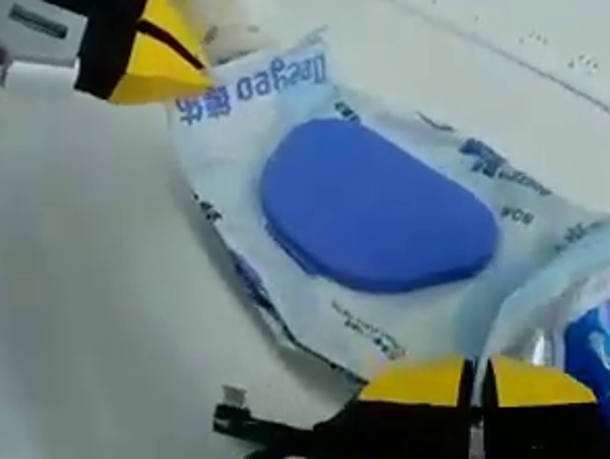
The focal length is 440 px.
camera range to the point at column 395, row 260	16.0 centimeters
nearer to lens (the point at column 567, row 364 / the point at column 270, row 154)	The point at column 567, row 364
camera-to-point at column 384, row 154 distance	19.5 centimeters
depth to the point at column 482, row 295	14.0 centimeters
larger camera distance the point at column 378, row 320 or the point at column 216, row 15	The point at column 216, row 15
